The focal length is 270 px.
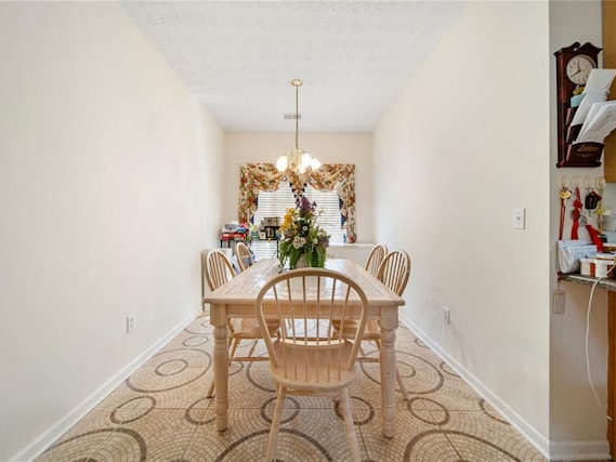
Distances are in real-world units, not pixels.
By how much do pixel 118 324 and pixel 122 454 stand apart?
819 millimetres

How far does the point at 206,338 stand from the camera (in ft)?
8.40

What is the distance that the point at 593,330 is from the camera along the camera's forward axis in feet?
4.42

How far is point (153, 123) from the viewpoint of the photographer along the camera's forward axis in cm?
227

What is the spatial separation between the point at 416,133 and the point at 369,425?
8.32ft

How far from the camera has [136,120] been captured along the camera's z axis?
6.67 feet

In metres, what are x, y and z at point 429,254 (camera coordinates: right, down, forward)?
(1.09, 0.21, 2.52)

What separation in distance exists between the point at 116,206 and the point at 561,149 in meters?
2.53

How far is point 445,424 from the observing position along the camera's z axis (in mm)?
1524

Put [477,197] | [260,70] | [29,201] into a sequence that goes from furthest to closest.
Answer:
[260,70] → [477,197] → [29,201]

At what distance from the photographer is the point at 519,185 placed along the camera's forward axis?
1.51 metres

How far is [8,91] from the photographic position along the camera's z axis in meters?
1.11

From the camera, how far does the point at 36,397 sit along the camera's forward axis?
1236 millimetres

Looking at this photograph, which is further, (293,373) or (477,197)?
(477,197)

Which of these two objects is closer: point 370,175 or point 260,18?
point 260,18

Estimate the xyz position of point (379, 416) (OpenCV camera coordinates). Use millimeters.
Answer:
(398, 1050, 1564)

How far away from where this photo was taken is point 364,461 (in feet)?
4.14

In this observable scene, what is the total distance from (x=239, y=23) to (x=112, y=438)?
9.11 ft

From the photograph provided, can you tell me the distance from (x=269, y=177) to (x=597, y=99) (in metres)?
3.70

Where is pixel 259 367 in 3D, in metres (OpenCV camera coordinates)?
(-0.38, 1.04, 2.05)

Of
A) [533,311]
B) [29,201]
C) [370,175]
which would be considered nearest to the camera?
[29,201]

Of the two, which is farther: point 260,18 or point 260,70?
point 260,70

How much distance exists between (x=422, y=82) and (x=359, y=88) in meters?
0.70
